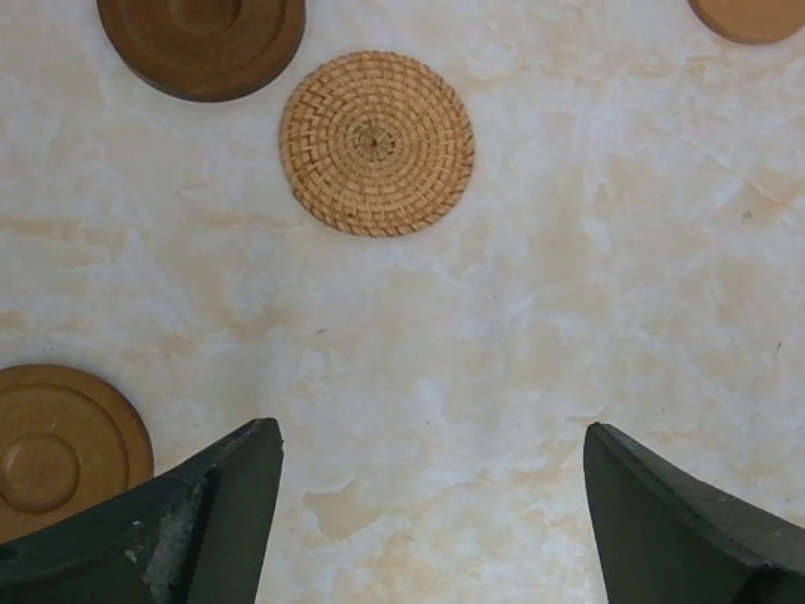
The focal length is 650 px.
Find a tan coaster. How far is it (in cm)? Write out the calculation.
Pixel: (375, 125)
Edges: (281, 144), (472, 144)
Apparent size = 472 - 281 = 191 px
True size ≈ 10.6 cm
Distance = focal length · true size / apparent size = 650 · 10.6 / 191 = 36.1 cm
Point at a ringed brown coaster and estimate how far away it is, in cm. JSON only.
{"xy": [37, 439], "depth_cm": 32.0}
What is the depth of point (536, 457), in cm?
35.8
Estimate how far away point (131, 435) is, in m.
0.327
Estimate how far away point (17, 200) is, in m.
0.337
